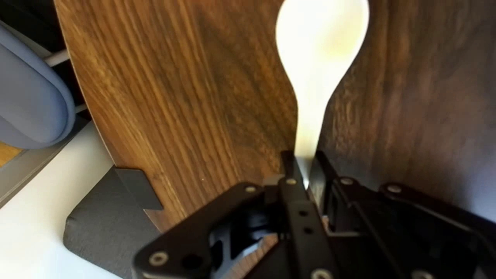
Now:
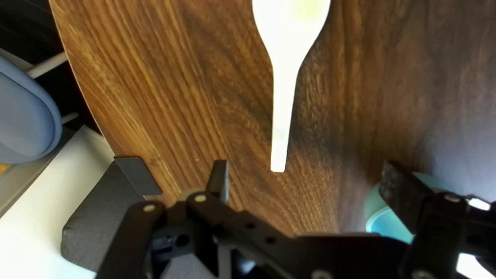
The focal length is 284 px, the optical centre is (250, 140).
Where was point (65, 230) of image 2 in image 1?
[69, 220]
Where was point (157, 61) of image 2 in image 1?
[167, 71]
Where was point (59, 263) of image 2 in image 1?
[59, 251]
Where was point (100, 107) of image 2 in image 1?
[102, 115]
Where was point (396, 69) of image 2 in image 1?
[444, 106]
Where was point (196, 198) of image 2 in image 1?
on the gripper
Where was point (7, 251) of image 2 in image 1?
[11, 235]
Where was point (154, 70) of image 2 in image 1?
[162, 81]
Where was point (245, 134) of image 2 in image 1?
[258, 158]
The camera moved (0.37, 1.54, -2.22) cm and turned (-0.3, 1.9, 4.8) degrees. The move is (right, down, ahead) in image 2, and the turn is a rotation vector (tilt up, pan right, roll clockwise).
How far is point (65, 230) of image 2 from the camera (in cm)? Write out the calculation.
Same point in image 1: (69, 220)
Lens distortion: small
Corrected for the turn = (69, 220) rotated by (0.3, -1.9, -4.8) degrees = (63, 236)
Parallax in y = 236 − 230 = 6 px, too small to triangulate
Depth ≈ 118.0 cm
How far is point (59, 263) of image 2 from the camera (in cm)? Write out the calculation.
Same point in image 1: (59, 251)
Lens distortion: small
Corrected for the turn = (59, 251) rotated by (0.3, -1.9, -4.8) degrees = (56, 268)
Parallax in y = 268 − 263 = 5 px, too small to triangulate
Depth ≈ 128.1 cm
